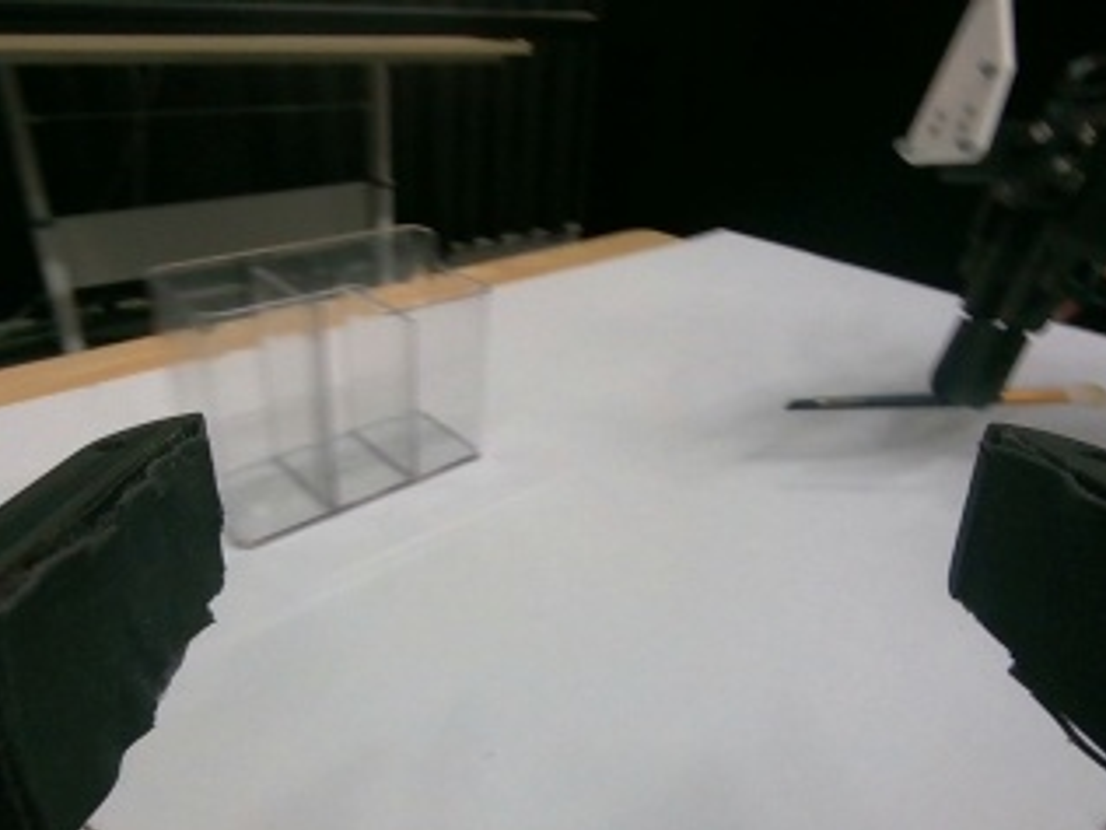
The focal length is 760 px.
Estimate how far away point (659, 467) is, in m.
0.377
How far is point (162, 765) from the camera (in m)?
0.222
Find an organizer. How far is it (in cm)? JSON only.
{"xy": [327, 330], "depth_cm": 28.9}
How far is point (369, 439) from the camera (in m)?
0.326
